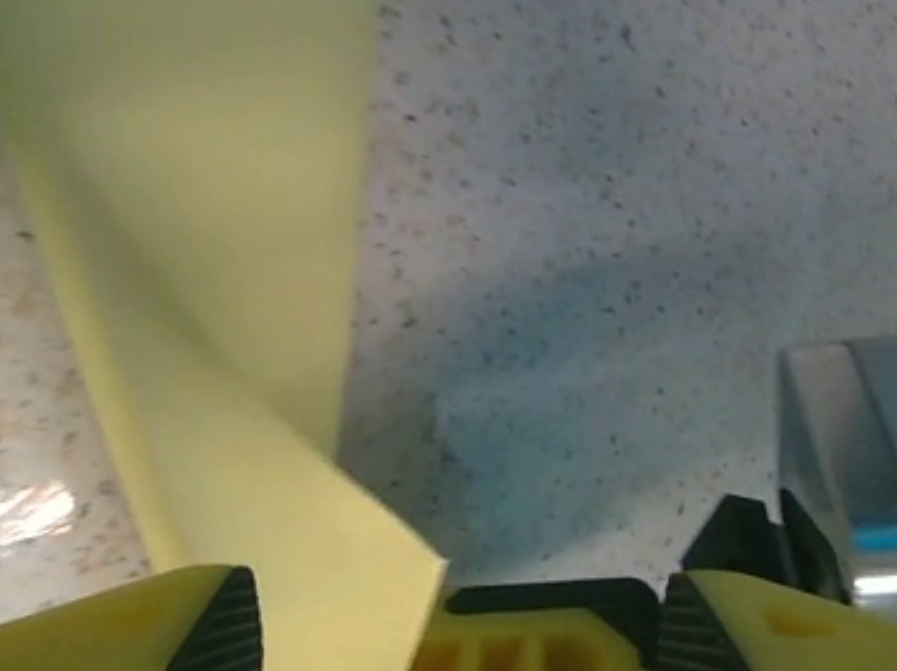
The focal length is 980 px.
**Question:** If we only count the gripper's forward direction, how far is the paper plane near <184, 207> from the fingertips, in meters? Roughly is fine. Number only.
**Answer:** 0.08

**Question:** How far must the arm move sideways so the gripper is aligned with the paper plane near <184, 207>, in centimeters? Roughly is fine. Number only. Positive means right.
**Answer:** -5

